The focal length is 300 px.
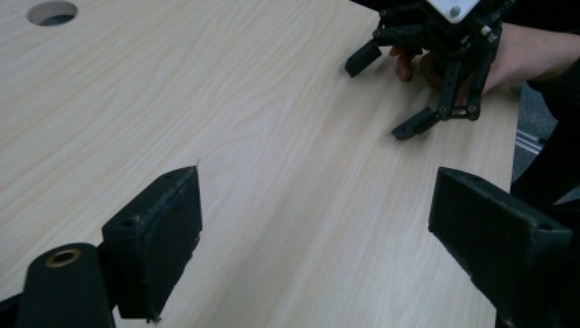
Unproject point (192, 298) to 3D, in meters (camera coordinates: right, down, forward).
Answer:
(-0.067, 0.092, 0.203)

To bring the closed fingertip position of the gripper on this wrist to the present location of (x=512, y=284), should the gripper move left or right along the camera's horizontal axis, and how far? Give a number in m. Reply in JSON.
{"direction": "right", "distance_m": 0.041}

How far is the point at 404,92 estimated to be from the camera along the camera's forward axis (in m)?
0.332

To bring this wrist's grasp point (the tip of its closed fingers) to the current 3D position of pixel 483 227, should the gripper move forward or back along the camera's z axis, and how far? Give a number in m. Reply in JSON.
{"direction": "back", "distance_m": 0.039}

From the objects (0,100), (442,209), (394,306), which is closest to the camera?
(442,209)

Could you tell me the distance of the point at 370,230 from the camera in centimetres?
24.3

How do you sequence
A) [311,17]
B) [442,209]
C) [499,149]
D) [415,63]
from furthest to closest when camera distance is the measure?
[311,17] > [415,63] > [499,149] > [442,209]

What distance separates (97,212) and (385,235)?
226 millimetres

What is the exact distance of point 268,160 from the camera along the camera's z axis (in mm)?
266

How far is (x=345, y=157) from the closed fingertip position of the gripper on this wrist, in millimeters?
170

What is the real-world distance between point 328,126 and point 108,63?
0.771 feet

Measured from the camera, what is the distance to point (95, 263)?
6.0 cm

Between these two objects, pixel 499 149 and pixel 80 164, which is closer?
pixel 80 164

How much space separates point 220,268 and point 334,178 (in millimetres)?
120

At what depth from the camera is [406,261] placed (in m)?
0.234

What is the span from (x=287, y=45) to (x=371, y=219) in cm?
22.4

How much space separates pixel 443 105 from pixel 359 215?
122 mm

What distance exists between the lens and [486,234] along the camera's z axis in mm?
74

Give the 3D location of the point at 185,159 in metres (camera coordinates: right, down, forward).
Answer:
(-0.091, -0.004, 0.257)

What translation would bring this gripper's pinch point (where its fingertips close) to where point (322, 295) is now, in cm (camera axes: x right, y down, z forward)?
(1.3, 8.8, 10.0)

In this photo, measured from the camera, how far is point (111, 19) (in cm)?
33.9

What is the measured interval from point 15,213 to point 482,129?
42.7cm

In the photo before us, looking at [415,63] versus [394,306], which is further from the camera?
[415,63]

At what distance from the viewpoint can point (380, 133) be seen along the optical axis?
0.298m

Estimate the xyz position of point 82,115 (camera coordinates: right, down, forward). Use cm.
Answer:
(-18.9, -4.4, 26.8)

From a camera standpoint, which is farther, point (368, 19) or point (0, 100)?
point (368, 19)

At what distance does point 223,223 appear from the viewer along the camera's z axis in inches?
9.15
